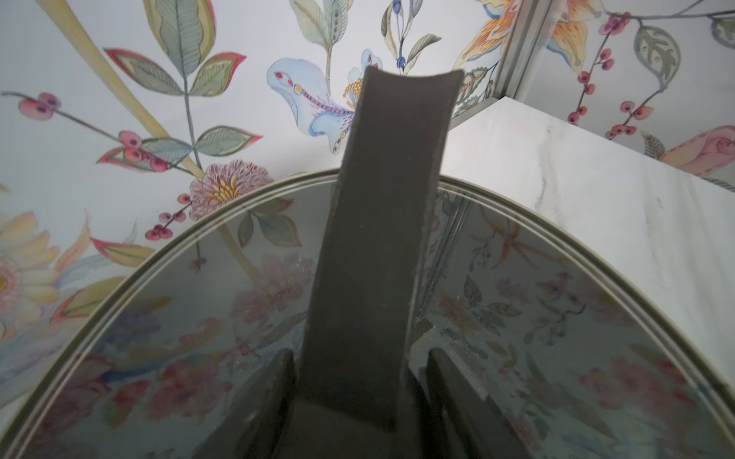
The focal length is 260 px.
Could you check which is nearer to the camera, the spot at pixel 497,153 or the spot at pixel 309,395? spot at pixel 309,395
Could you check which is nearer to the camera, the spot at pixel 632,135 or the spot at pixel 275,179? spot at pixel 275,179
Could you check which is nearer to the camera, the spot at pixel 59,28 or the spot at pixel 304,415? spot at pixel 304,415
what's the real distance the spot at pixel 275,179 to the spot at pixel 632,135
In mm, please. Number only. 495
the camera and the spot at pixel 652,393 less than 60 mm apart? No.
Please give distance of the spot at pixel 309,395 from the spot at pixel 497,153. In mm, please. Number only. 361
